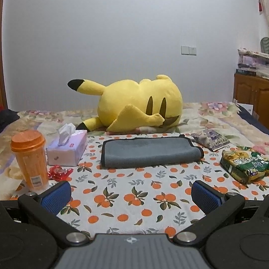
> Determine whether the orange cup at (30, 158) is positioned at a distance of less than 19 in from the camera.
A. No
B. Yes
B
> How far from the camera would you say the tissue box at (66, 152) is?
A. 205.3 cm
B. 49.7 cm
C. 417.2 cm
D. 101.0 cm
B
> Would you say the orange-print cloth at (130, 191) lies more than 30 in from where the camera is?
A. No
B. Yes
A
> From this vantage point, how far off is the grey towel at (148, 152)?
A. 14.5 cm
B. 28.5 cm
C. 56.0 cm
C
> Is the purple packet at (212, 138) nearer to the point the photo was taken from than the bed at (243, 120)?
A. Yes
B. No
A
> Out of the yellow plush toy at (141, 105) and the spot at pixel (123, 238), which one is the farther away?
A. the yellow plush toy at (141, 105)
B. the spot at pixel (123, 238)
A
